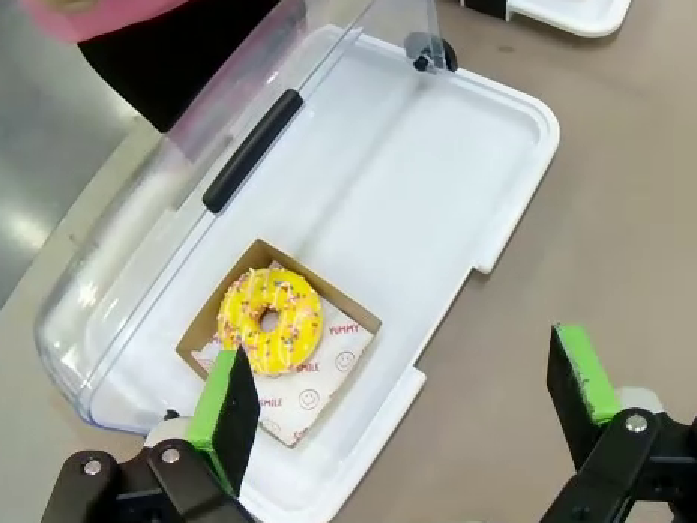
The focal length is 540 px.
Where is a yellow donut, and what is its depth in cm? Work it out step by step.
Pixel: (281, 349)
Edge pixels: (270, 269), (270, 374)
Size in the image = 374 - 269 = 105 px
Real size ≈ 9.2 cm
Depth = focal length * real size / size in the image = 540 * 9.2 / 105 = 47.3 cm
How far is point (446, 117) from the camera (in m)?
0.55
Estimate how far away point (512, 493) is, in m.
0.38
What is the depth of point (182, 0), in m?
0.71
